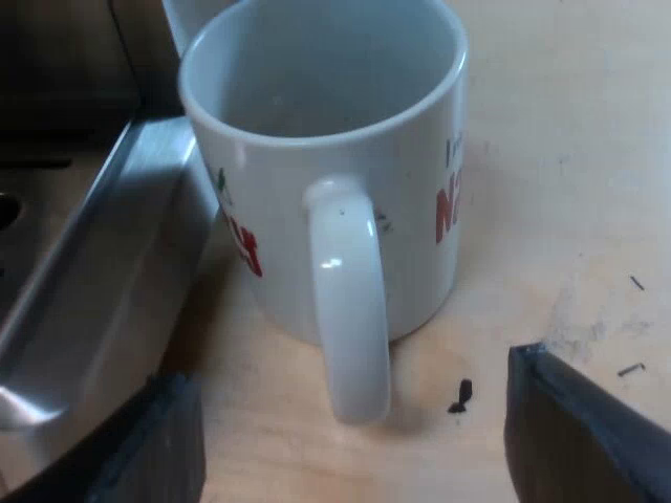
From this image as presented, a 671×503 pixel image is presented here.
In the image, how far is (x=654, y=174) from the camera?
0.270 metres

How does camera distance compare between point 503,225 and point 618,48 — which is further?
point 618,48

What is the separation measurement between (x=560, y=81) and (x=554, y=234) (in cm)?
10.3

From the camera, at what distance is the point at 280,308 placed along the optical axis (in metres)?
0.222

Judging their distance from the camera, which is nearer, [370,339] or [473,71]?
[370,339]

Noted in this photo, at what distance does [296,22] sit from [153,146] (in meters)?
0.066

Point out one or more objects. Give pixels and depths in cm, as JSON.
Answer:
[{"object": "empty mug", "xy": [315, 126], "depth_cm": 23.9}, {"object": "dark crumb", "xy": [463, 396], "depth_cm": 21.3}]

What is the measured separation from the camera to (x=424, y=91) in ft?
0.674

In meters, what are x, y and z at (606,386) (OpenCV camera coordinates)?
(0.085, 0.040, 0.210)

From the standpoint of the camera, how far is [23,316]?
179 mm

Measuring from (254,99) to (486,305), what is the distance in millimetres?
111

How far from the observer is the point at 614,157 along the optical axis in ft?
0.916

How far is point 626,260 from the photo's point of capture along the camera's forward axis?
0.797 feet

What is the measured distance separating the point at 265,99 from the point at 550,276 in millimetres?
123

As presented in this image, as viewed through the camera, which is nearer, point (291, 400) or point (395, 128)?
point (395, 128)

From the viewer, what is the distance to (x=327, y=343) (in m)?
0.161

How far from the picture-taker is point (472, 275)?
0.245 metres

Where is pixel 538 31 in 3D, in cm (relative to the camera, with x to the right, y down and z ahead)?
(10.4, -12.4, 34.7)
